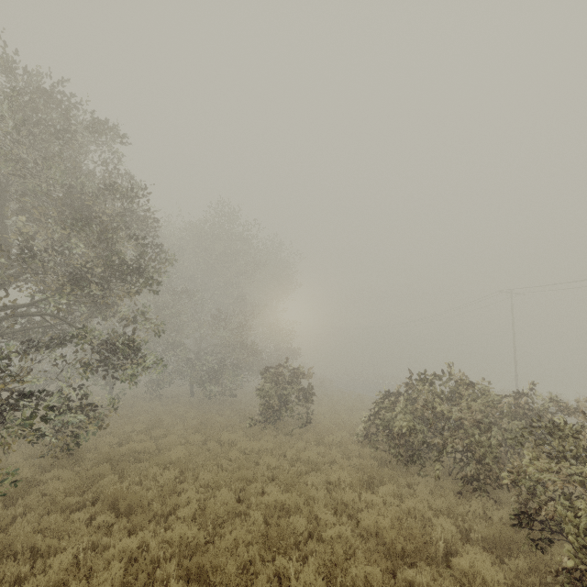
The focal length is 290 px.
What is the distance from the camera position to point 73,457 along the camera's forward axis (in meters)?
9.66

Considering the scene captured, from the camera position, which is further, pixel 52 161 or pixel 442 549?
pixel 52 161

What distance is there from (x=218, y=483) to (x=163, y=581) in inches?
142

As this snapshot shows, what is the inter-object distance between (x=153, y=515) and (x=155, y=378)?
17097 millimetres

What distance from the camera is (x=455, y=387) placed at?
9383 millimetres

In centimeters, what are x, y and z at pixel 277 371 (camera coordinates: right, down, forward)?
(-88, 429, 1606)

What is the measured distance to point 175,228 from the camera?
2742 centimetres

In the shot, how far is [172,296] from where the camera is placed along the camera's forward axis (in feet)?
72.5

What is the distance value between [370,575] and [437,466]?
171 inches

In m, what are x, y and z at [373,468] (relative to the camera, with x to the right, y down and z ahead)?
(2.67, 5.81, 9.76)

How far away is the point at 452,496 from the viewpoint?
7547 mm

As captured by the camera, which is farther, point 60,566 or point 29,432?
point 29,432

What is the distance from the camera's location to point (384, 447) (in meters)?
12.1

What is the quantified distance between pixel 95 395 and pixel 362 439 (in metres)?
23.4

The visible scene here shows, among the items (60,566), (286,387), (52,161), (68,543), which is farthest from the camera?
(286,387)

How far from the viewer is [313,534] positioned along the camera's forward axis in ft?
20.8

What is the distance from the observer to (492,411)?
9125 millimetres

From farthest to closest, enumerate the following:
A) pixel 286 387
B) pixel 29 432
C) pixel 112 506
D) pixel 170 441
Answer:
pixel 286 387
pixel 170 441
pixel 112 506
pixel 29 432

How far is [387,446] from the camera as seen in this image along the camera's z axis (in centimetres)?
1123

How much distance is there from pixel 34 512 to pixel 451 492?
10.2m

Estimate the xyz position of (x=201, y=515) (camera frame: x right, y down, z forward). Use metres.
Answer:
(-2.01, 4.85, 6.40)

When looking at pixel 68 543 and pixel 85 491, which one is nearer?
pixel 68 543
